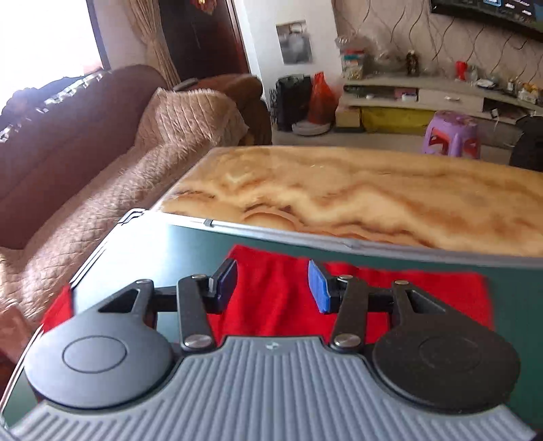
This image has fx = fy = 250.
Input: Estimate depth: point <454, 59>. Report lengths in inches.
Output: approximately 49.2 inches
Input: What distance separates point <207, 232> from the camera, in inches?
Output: approximately 14.2 inches
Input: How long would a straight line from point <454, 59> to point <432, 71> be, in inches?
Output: approximately 8.9 inches
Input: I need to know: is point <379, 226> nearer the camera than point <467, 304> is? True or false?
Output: false
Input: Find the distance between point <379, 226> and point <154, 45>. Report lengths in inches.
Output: approximately 100.1 inches
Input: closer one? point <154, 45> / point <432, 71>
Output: point <432, 71>
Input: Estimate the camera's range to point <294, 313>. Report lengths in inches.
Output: approximately 9.6 inches
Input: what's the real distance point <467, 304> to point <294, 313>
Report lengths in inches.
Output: approximately 7.7 inches
